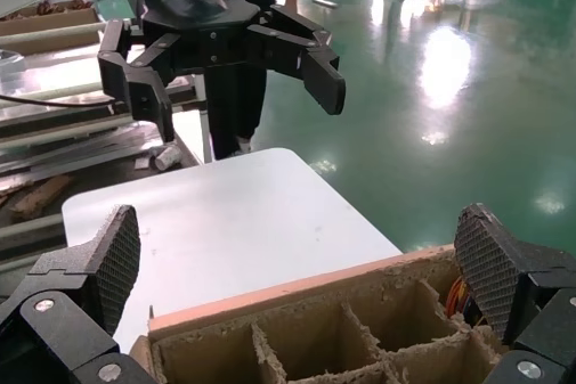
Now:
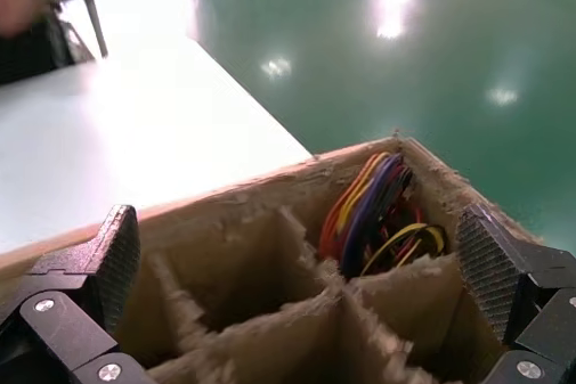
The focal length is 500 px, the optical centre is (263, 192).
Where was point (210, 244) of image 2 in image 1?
[365, 301]
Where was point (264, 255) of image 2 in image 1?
[396, 314]
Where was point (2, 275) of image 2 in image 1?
[244, 309]
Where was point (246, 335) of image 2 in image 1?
[406, 357]
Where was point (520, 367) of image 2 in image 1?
on the gripper
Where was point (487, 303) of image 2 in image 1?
on the gripper
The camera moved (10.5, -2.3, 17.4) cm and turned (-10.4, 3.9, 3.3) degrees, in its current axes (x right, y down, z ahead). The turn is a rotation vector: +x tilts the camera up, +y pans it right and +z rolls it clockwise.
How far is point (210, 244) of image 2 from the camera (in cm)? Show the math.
Same point in image 1: (365, 301)
Lens distortion: small
Corrected for the turn = (365, 301) rotated by (10.4, -3.9, -3.3) degrees = (331, 203)
Shift in x = 331 - 210 = 121 px
Pixels from centre = 331 - 263 = 68 px
Depth = (focal length * move right - pixels from centre * move ahead) / shift = (500 * 10.5 - 68 * 17.4) / 121 = (5250 - 1183.2) / 121 = 4066.8 / 121 = 33.6 cm
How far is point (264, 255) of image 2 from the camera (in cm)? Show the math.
Same point in image 1: (396, 314)
Lens distortion: small
Corrected for the turn = (396, 314) rotated by (10.4, -3.9, -3.3) degrees = (361, 213)
Shift in x = 361 - 264 = 97 px
Pixels from centre = 361 - 263 = 98 px
Depth = (focal length * move right - pixels from centre * move ahead) / shift = (500 * 10.5 - 98 * 17.4) / 97 = (5250 - 1705.2) / 97 = 3544.8 / 97 = 36.5 cm
